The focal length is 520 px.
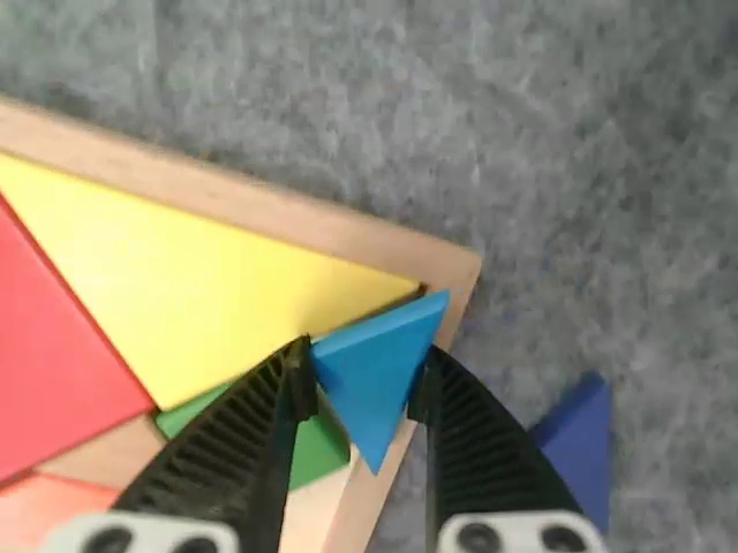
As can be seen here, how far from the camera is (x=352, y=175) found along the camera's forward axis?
4.92 inches

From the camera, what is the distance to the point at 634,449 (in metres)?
0.151

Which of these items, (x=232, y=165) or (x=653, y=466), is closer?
(x=232, y=165)

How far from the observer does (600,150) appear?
0.123 m

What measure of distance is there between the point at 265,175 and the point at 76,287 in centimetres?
5.1

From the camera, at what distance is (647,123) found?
0.395 ft

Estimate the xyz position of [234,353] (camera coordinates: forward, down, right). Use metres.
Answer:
(0.131, 0.020, -0.032)

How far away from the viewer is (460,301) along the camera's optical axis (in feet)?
0.417

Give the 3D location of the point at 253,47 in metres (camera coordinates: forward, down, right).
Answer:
(0.116, -0.049, -0.024)

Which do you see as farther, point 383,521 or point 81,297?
point 383,521

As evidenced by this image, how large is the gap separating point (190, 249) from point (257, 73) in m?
0.043

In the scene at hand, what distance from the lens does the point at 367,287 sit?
0.125 metres

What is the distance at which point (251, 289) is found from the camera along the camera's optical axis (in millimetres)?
125

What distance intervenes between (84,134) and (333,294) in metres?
0.065

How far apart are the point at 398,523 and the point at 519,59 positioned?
133 millimetres

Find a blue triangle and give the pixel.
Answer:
[371, 366]

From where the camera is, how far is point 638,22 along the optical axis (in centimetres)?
11.4
